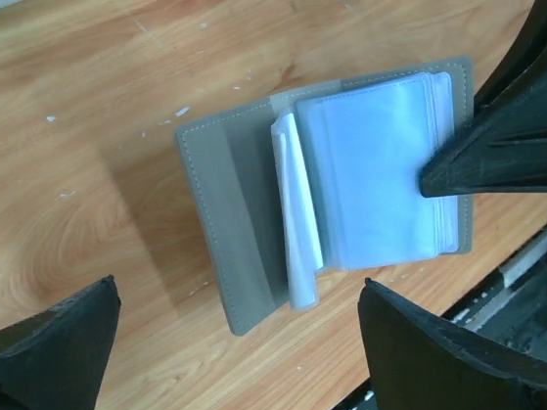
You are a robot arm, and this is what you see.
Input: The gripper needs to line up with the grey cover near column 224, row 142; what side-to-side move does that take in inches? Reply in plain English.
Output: Something like 0.3 inches left.
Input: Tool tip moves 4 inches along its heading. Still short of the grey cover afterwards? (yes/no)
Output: No
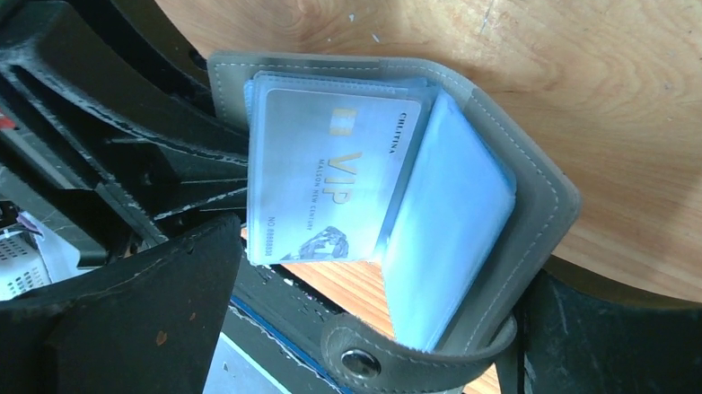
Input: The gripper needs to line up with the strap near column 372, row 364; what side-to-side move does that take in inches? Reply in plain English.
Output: Something like 0.3 inches right.
